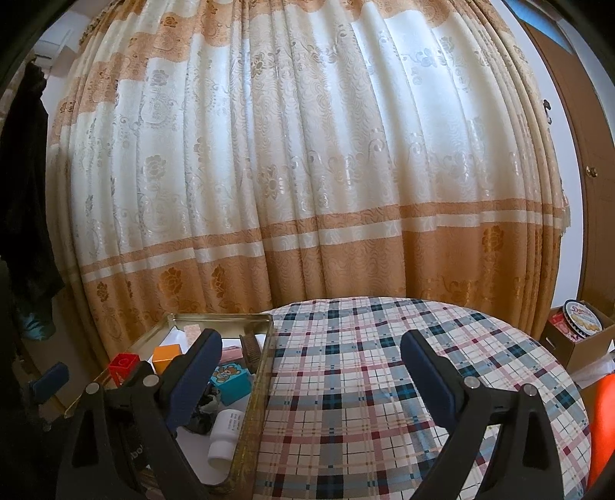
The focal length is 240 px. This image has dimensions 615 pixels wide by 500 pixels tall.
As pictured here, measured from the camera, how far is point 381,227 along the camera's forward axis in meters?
0.477

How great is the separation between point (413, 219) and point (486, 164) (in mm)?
338

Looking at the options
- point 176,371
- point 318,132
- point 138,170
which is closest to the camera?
point 176,371

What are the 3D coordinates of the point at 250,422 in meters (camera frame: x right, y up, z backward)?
(-0.050, -0.133, -0.163)

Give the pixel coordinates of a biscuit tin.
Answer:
(582, 317)

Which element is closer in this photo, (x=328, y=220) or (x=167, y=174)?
(x=328, y=220)

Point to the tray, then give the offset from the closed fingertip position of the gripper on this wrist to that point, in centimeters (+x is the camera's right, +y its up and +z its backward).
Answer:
(261, 369), offset (-5.4, -7.7, -10.8)

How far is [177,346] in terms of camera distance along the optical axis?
0.893 feet

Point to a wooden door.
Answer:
(588, 153)

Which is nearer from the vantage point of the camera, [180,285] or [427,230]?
[427,230]

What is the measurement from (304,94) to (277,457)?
63.2 cm

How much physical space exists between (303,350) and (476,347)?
25.3 centimetres

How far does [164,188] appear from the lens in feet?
1.880

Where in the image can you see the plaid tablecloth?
[384,384]

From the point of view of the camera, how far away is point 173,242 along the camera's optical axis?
61.2 centimetres

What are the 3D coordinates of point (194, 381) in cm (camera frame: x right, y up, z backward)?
(-4.6, -4.7, -7.8)

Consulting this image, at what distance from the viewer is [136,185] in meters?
0.528

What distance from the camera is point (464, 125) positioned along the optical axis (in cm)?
45.3

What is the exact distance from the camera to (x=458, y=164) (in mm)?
492

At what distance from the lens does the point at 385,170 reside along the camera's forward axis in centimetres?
44.3

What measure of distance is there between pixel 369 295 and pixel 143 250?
633 mm
